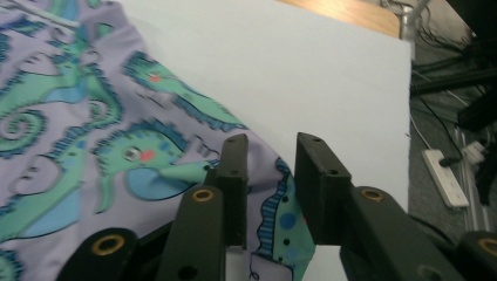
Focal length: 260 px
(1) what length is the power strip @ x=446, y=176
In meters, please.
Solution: 0.202
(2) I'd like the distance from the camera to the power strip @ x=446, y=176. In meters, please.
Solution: 0.823
